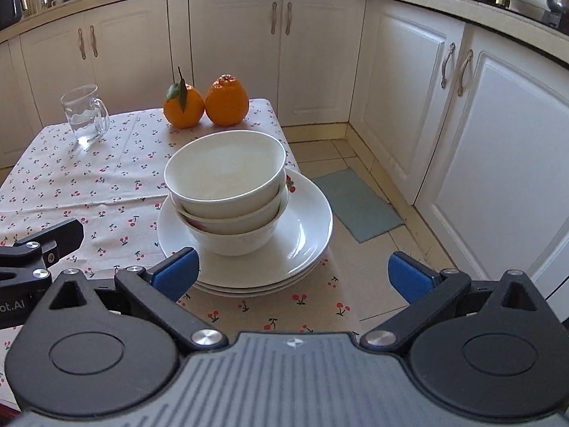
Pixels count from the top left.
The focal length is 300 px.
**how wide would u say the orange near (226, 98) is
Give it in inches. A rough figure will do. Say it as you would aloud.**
Three inches.

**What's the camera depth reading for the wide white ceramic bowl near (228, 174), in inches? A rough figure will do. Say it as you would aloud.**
Eleven inches.

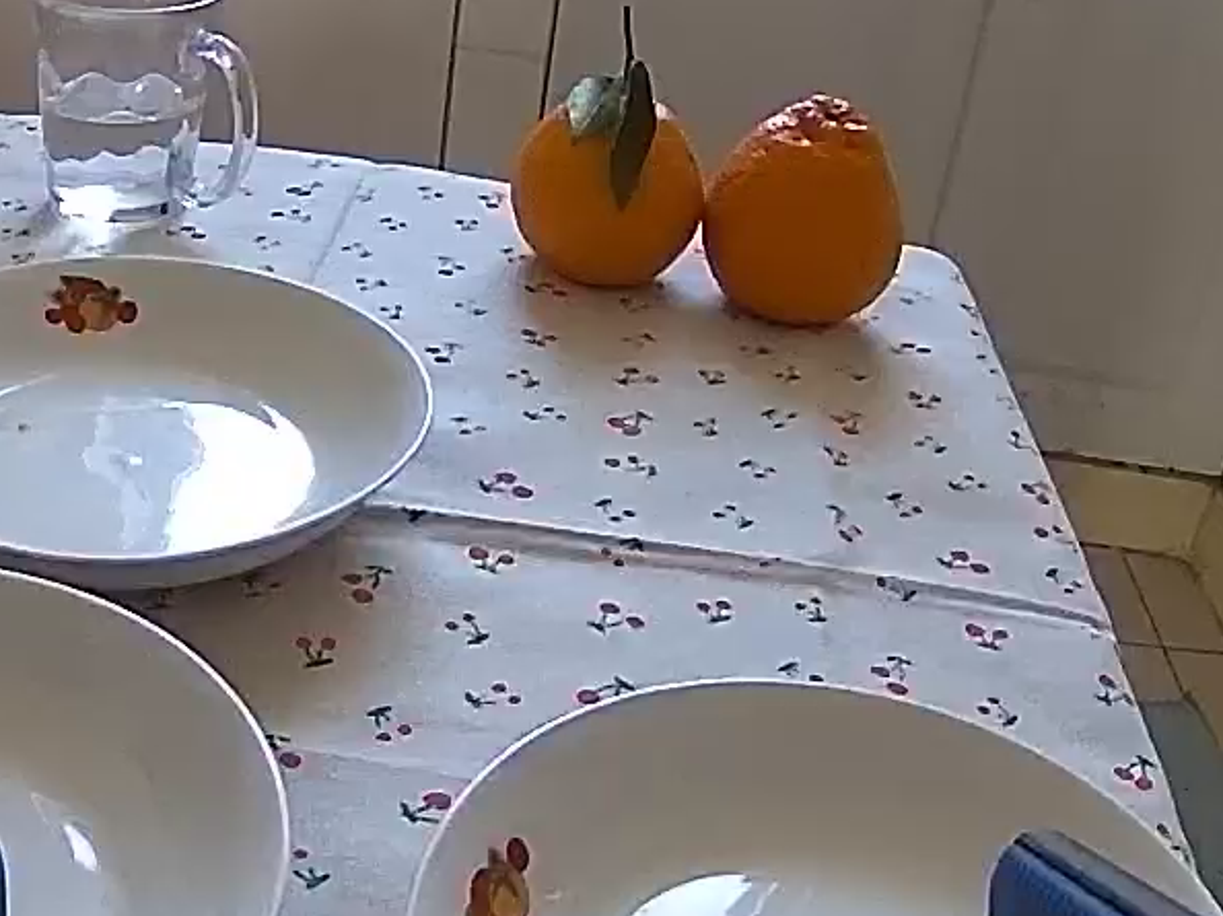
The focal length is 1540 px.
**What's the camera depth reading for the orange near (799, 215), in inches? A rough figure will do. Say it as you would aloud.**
Twenty-three inches.

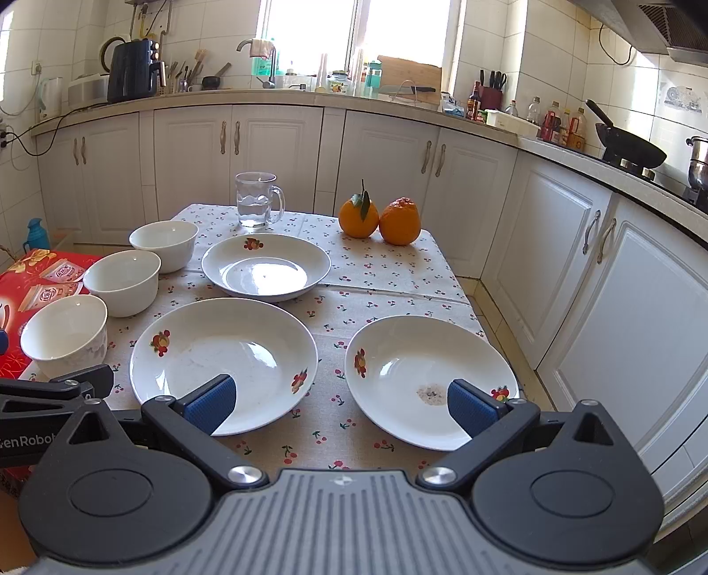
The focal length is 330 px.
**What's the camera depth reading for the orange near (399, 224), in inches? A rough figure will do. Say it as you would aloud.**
Twenty-four inches.

